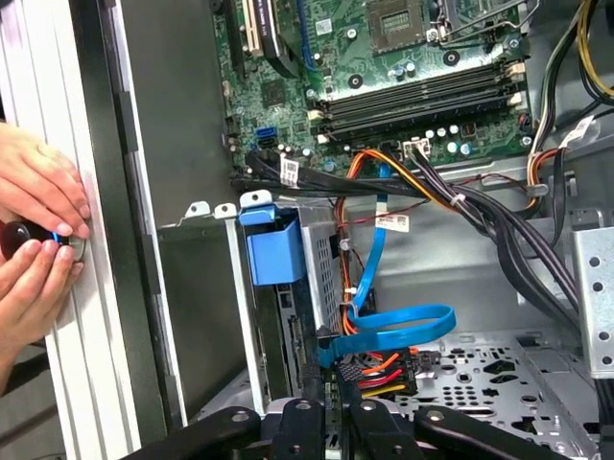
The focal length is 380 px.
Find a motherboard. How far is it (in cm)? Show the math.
Position in the image: (329, 79)
Opposite edges: (223, 87), (526, 87)
Apparent size = 526 − 223 = 303 px
Physical size ≈ 24.4 cm
Distance from the camera = focal length × physical size / apparent size = 380 × 24.4 / 303 = 30.6 cm
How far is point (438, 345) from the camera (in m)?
0.324
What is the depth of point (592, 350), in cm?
15.3
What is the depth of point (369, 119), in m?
0.306
